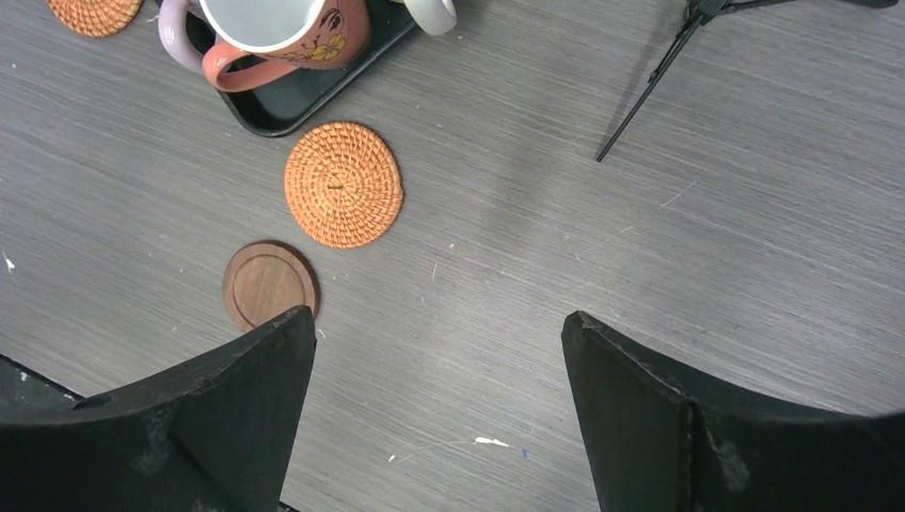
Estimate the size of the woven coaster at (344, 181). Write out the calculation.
Real size ≈ 9.8 cm
Opposite edges: (322, 125), (362, 244)
Size in pixels = sqrt((362 - 322)^2 + (244 - 125)^2) = 126 px
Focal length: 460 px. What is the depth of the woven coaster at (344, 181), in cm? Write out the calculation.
Depth = focal length * real size / size in pixels = 460 * 9.8 / 126 = 35.8 cm
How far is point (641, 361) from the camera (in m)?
0.098
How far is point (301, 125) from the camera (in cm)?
34.6
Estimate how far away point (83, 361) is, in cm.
45.3
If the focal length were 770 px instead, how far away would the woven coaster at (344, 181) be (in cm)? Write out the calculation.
Depth = focal length * real size / size in pixels = 770 * 9.8 / 126 = 59.9 cm
